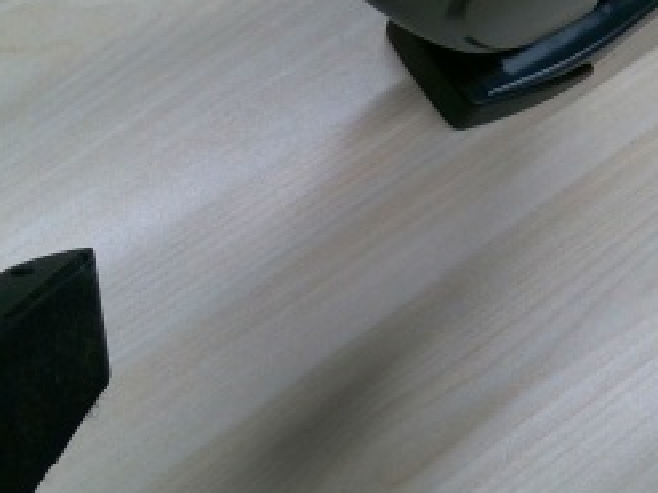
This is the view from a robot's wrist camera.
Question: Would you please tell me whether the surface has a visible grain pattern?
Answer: Yes, a streaky grain pattern runs across the surface.

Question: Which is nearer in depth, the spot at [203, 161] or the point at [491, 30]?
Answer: Looking at the spot at [203, 161] and the point at [491, 30], what sits nearer the lens is the point at [491, 30].

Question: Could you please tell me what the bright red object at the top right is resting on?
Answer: It's dark, not red; a wood-grain surface.

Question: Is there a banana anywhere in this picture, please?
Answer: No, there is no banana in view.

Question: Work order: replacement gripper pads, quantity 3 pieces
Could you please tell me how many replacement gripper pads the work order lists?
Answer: The work order lists 3 pieces.

